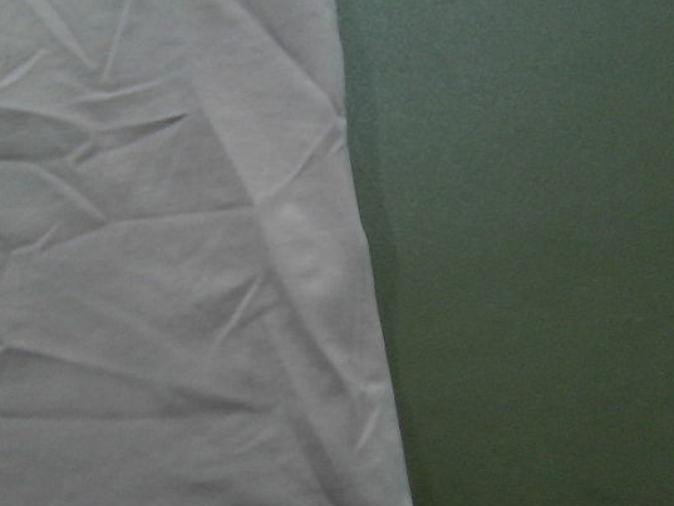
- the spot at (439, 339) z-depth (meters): 0.152
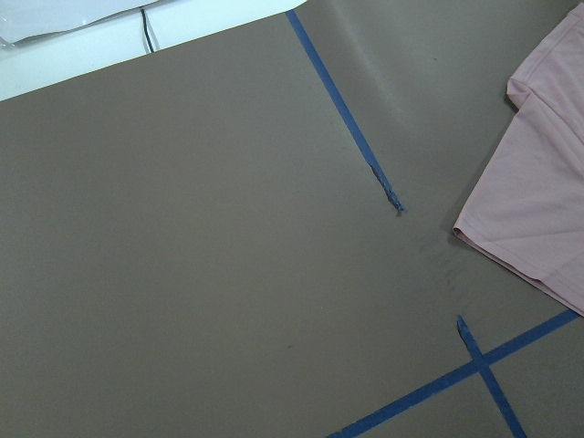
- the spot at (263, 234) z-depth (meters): 0.387
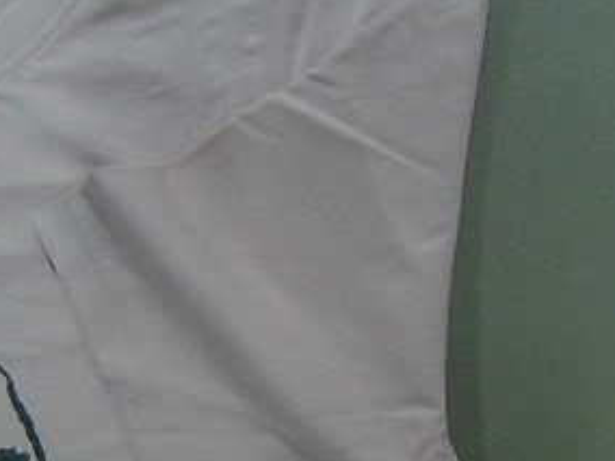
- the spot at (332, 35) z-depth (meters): 0.344
